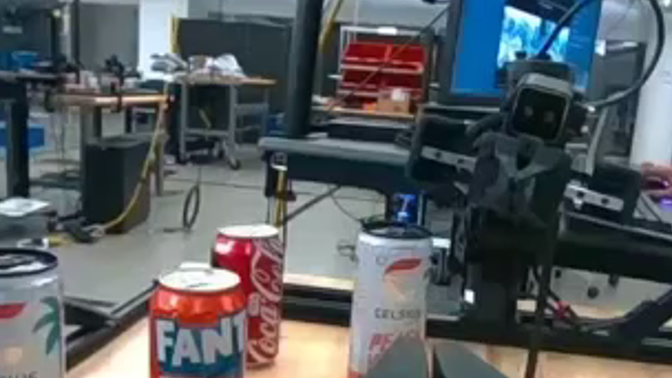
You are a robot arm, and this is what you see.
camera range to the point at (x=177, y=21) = 16.8 feet
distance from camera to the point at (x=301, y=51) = 4.2 feet
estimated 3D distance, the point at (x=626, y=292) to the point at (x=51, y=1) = 13.2 feet
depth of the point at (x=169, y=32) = 17.2 feet
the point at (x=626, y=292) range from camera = 3.4 feet
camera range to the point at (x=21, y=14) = 13.7 feet
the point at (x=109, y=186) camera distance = 14.5 feet
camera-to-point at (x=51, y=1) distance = 14.0 feet
